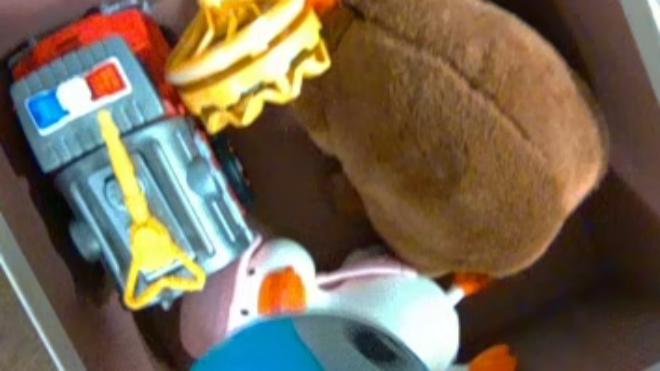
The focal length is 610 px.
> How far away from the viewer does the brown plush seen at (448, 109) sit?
Around 16.7 cm.
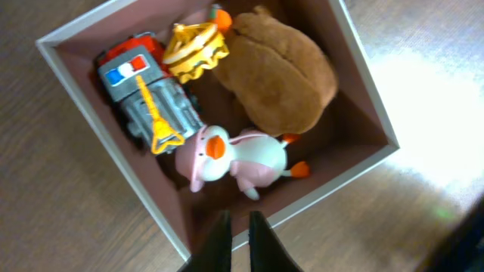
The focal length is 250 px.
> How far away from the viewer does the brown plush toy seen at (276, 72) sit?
Around 17.5 cm.
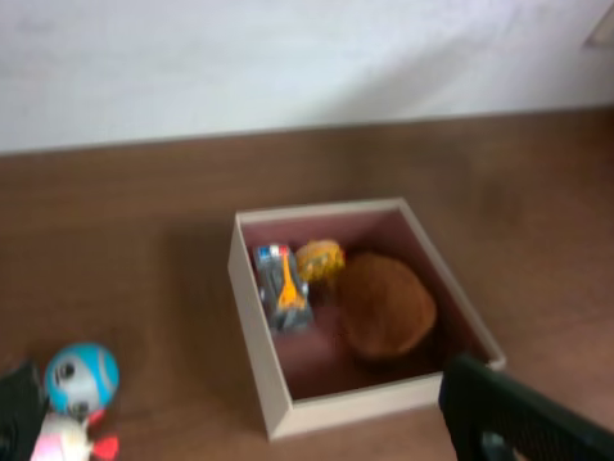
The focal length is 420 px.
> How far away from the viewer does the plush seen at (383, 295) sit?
Around 39.4 cm.
